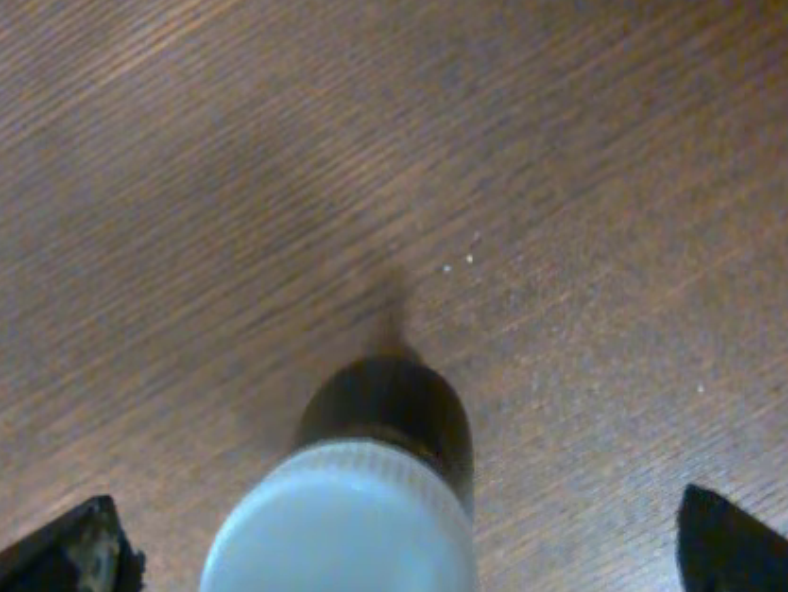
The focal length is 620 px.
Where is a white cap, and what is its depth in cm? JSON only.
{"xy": [341, 553], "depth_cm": 6.2}
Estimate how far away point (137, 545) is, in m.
0.174
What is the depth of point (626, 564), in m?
0.162
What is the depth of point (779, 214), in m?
0.167
